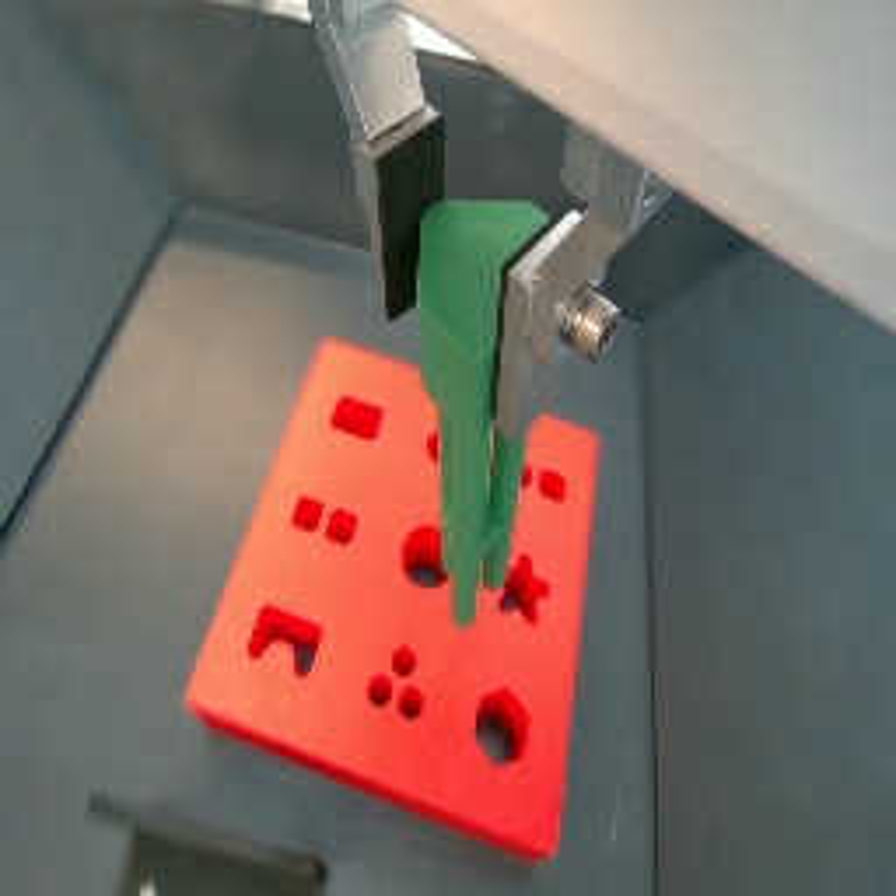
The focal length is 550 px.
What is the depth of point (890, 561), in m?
0.324
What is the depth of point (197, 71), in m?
0.488
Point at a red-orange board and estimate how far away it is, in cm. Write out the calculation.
Position in the image: (334, 645)
Edge pixels: (251, 529), (575, 651)
Size in pixels = sqrt((575 - 251)^2 + (651 - 529)^2) = 346 px
Actual size: about 22.6 cm
Depth = focal length * actual size / size in pixels = 550 * 22.6 / 346 = 35.9 cm
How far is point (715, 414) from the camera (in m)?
0.450
